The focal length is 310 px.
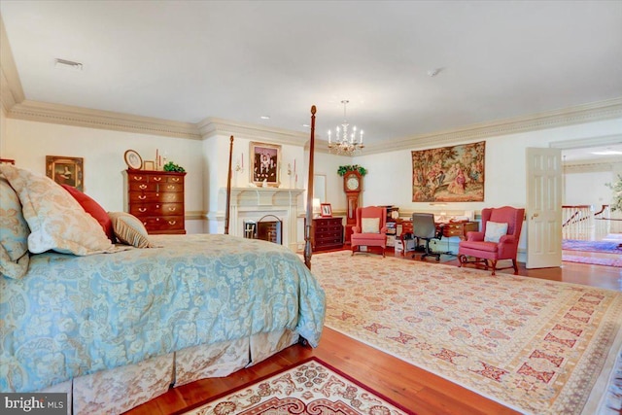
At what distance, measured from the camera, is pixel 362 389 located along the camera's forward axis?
71.7 inches

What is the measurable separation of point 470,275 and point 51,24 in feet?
18.6

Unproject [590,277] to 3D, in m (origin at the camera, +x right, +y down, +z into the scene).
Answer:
(4.05, 1.02, 4.52)

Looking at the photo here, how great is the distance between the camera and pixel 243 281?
6.49ft

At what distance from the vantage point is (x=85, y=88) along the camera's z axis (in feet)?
13.6

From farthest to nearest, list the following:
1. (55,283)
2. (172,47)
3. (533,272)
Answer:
(533,272), (172,47), (55,283)

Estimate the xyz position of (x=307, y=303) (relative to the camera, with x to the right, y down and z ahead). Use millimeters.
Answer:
(-24, 677, 2195)

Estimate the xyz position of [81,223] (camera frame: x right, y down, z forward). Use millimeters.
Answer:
(-1237, 84, 1678)

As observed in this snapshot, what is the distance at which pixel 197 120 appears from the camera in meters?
5.76

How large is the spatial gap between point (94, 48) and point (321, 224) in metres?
5.20

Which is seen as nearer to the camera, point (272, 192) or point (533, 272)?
point (533, 272)

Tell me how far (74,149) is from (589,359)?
6680 millimetres

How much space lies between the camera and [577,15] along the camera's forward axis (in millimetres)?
2592

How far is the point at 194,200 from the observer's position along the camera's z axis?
6.14 meters

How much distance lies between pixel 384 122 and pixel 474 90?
191 cm

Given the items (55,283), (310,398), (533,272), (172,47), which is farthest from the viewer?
(533,272)

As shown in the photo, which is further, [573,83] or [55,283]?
[573,83]

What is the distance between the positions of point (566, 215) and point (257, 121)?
31.3 ft

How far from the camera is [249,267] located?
2023 mm

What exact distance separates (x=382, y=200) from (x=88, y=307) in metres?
7.05

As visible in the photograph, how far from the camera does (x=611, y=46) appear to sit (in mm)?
3096

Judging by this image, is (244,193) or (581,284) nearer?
(581,284)

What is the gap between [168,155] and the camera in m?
5.83
